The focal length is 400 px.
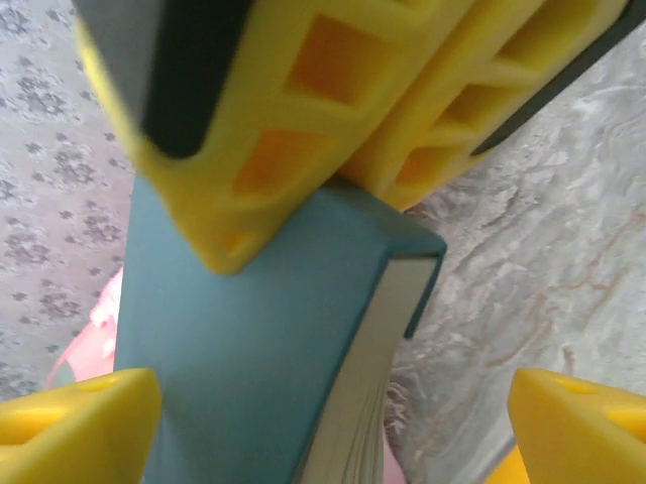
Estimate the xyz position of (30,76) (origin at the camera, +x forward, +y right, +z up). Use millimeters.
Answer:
(451, -342, 192)

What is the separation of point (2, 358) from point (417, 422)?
0.52 metres

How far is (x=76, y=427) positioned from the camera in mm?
66

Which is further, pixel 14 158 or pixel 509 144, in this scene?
pixel 14 158

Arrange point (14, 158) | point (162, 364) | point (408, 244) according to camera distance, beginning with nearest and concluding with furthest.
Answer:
point (408, 244)
point (162, 364)
point (14, 158)

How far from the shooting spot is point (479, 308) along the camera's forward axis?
0.29 metres

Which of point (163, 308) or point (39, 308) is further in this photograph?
point (39, 308)

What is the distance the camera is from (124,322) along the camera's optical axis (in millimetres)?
120

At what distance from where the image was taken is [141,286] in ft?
0.35

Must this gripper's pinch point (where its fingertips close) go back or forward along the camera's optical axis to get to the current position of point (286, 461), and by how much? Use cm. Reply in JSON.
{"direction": "back", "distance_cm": 2.7}

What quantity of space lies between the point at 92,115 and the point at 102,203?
113mm

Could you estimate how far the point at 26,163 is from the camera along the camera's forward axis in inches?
18.38

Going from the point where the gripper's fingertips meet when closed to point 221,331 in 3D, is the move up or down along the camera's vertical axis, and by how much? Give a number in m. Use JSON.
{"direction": "up", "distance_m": 0.018}

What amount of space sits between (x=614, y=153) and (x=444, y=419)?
0.22 metres

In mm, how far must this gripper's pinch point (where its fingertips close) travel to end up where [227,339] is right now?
32

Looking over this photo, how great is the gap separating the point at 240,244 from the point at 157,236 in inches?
1.76

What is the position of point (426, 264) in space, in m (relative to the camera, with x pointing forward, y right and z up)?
(0.054, 0.013, -0.003)

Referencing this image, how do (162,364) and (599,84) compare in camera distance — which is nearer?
(162,364)

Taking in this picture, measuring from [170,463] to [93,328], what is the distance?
383mm

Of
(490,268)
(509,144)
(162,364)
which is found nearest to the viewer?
(162,364)

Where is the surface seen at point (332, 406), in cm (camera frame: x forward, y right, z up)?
(6.1, 0.1, -2.5)

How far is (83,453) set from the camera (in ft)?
0.22

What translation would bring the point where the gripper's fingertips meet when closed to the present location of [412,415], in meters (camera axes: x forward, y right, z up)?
(0.192, 0.060, -0.091)

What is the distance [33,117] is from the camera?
0.46 meters

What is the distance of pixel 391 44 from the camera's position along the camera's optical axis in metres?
0.04

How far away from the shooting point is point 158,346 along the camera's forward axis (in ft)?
0.32

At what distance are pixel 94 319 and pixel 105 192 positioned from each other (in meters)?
0.19
